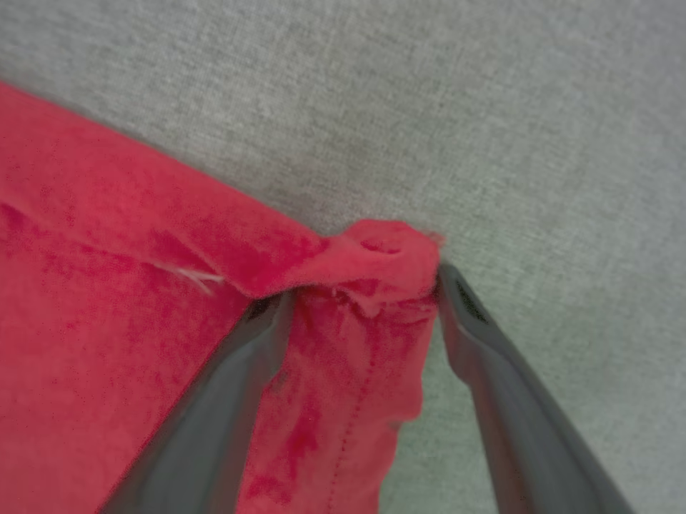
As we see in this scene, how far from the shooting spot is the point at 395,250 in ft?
0.298

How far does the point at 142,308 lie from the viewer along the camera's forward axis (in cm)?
8.9

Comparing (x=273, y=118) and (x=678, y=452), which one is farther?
(x=678, y=452)

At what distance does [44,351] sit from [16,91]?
61 mm

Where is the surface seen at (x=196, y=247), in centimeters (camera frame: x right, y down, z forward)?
(-3.5, -0.2, 8.4)

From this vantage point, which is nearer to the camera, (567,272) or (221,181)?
(221,181)

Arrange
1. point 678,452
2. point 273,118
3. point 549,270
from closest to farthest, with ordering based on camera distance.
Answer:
point 273,118 < point 549,270 < point 678,452

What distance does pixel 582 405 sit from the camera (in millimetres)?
119

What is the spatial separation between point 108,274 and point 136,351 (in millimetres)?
21

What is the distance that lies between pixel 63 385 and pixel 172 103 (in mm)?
76

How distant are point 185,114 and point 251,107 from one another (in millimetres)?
15

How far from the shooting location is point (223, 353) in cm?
7.5

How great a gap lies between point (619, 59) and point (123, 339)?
0.516 ft

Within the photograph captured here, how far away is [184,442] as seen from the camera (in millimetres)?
59

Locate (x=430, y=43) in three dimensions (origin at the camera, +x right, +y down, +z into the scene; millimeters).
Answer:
(22, -54, 87)

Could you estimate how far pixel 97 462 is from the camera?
0.096 m

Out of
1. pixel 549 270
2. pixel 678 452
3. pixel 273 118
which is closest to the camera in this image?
pixel 273 118

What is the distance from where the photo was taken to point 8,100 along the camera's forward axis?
2.91 inches

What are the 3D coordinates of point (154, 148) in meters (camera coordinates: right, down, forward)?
(-0.044, -0.025, 0.082)

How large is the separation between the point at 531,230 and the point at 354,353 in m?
0.063

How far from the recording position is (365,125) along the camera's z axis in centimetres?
8.8

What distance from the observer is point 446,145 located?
9.2cm
